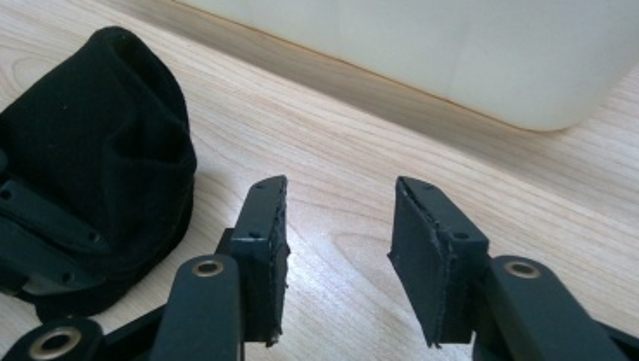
Q1. Okay, the surface at (x=246, y=125) versus the surface at (x=145, y=14): which one's closer to the camera?
[a] the surface at (x=246, y=125)
[b] the surface at (x=145, y=14)
A1. a

Q2. Find the distance between the surface at (x=120, y=59) and the camera.
[a] 18 cm
[b] 12 cm
A2. b

Q3. The surface at (x=404, y=97) — depth?
[a] 33 cm
[b] 6 cm
[c] 10 cm
[d] 18 cm
A3. d

Q4. Distance of the surface at (x=605, y=303) from the lens?
[a] 6 cm
[b] 3 cm
[c] 13 cm
A4. c

Q5. Quick one: depth of the surface at (x=613, y=318)?
[a] 13 cm
[b] 24 cm
A5. a

Q6. For the log: distance between the surface at (x=605, y=303) and the surface at (x=185, y=173)?
[a] 6 cm
[b] 4 cm
[c] 15 cm
[d] 9 cm
A6. c

Q7. Distance of the surface at (x=185, y=173) from the lens?
[a] 26 cm
[b] 18 cm
[c] 13 cm
[d] 9 cm
A7. c

